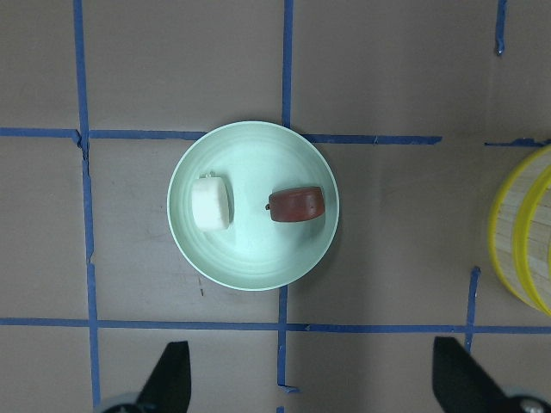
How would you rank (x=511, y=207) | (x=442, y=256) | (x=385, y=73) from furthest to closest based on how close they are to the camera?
(x=442, y=256)
(x=385, y=73)
(x=511, y=207)

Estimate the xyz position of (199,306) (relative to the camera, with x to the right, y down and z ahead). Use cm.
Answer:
(-10.0, 12.5, 50.6)

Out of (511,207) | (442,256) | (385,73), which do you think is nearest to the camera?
(511,207)

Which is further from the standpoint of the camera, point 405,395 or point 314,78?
point 405,395

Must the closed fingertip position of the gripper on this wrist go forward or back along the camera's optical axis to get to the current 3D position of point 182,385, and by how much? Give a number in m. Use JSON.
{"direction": "back", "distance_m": 0.024}

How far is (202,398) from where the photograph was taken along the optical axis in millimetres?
524

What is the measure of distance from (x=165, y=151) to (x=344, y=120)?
8.53 inches

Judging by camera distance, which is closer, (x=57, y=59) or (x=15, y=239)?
(x=57, y=59)

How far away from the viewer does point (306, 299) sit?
50.5cm

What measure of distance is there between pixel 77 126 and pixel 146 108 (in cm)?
8.6

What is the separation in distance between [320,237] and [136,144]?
0.25 metres

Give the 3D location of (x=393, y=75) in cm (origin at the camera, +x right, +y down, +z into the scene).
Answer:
(13.4, -15.5, 46.5)

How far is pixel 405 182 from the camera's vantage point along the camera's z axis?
0.48m

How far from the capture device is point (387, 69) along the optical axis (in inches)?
18.28

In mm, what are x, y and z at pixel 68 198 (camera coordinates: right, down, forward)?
(-254, -12, 485)

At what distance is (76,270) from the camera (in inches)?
19.61

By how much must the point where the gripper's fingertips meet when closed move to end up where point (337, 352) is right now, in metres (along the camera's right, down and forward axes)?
(0.064, 0.129, 0.355)

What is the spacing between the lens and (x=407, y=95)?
469 millimetres

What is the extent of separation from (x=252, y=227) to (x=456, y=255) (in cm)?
25.6

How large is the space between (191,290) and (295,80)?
28.6 centimetres

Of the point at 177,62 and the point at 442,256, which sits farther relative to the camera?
the point at 442,256

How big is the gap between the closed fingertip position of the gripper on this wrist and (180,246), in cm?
32.9

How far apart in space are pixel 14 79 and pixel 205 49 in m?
0.23

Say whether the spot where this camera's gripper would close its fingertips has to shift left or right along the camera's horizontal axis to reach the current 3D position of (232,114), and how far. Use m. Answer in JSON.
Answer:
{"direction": "left", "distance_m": 0.067}

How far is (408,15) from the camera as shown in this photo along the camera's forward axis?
45.6 cm

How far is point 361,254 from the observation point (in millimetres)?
497

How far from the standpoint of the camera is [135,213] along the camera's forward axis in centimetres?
48.9
